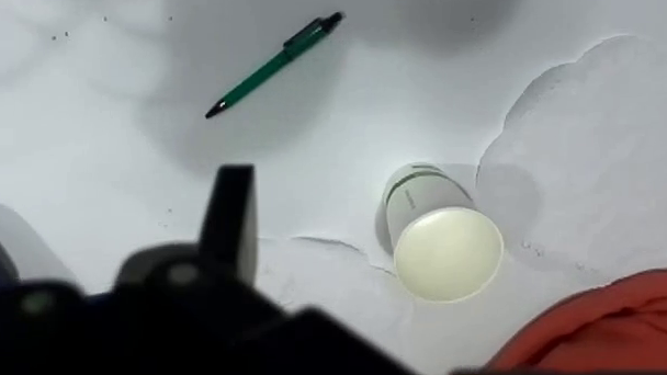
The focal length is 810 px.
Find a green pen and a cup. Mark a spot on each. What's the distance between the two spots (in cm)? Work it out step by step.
Green pen: at (325, 23), depth ≈ 66.0 cm
Cup: at (447, 240), depth ≈ 62.1 cm
Gap in the image plane ≈ 19.6 cm
Depth gap = 66.0 - 62.1 = 3.9 cm
Distance = √(gap in the image plane² + depth gap²) = √(19.6² + 3.9²) = 20.0 cm
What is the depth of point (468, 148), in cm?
72.9
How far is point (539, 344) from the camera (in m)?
0.801
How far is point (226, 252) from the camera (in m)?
0.126
